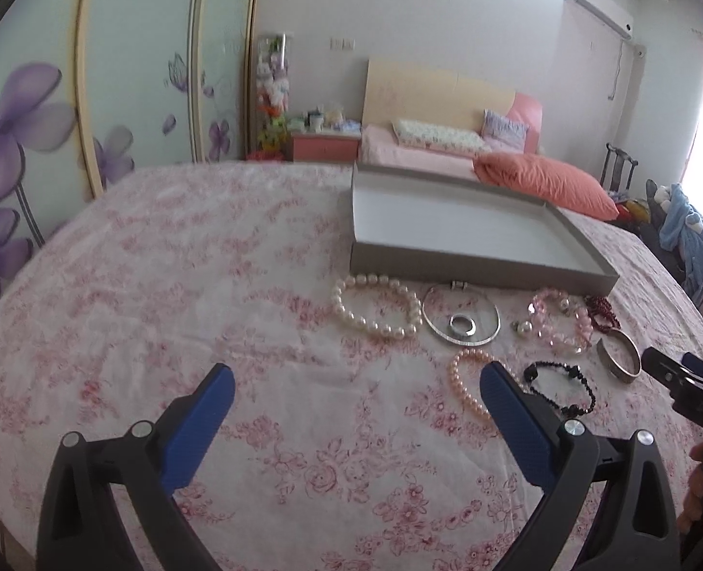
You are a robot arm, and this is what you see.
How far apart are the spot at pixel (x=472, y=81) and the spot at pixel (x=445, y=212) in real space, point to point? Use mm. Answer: About 2126 mm, straight-line.
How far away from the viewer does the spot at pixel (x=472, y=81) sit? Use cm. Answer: 171.4 cm.
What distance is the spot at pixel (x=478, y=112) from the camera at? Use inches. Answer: 73.1 in from the camera.
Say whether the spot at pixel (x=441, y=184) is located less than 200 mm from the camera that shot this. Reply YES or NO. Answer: NO
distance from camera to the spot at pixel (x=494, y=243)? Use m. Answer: I'd estimate 0.321 m.
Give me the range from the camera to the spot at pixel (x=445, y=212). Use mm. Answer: Somewhere near 363 mm.
